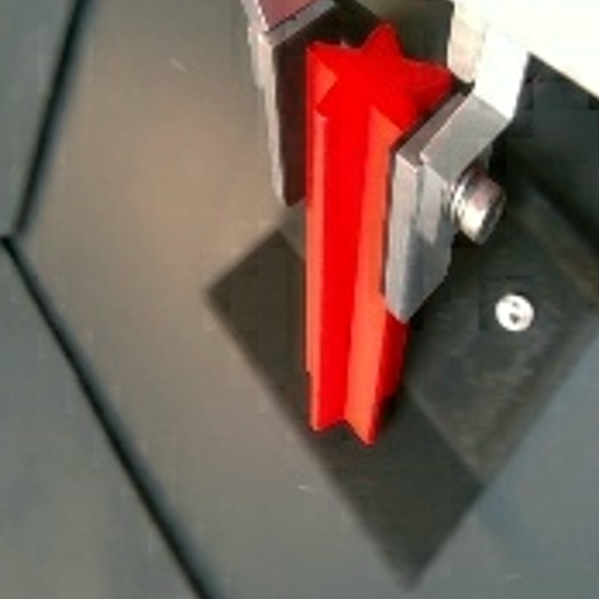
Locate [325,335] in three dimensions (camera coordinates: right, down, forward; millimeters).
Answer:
(8, 9, 172)

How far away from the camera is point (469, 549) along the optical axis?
0.669 ft

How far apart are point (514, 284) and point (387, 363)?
1.95 inches

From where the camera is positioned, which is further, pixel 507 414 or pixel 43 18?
pixel 43 18

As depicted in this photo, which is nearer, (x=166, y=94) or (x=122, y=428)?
(x=166, y=94)

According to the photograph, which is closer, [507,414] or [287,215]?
[507,414]

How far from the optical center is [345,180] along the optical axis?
138 mm

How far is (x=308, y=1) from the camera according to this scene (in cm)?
13.2

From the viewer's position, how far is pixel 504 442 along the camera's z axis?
188 mm

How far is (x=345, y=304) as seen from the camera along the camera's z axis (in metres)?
0.166

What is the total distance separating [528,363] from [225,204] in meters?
0.152

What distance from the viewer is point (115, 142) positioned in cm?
31.0

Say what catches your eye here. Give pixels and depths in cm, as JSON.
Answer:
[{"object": "small screw", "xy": [514, 314], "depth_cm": 17.9}]

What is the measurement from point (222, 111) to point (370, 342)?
0.136 metres

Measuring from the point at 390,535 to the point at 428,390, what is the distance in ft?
0.144

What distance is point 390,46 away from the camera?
0.445ft

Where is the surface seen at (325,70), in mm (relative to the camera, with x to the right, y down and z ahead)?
(6, -41, 130)

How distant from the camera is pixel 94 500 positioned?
12.02 inches
